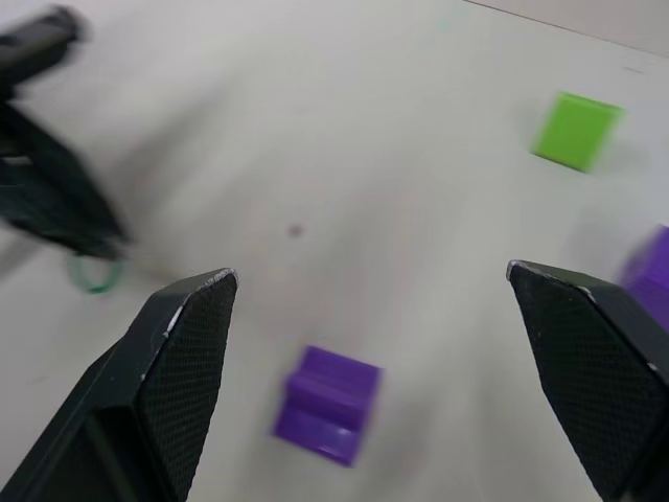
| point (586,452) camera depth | 7.3 centimeters |
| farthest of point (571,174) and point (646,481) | Point (571,174) |
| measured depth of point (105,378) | 6.0 centimeters |
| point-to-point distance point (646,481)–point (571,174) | 20.1 centimeters |
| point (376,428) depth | 15.1 centimeters |
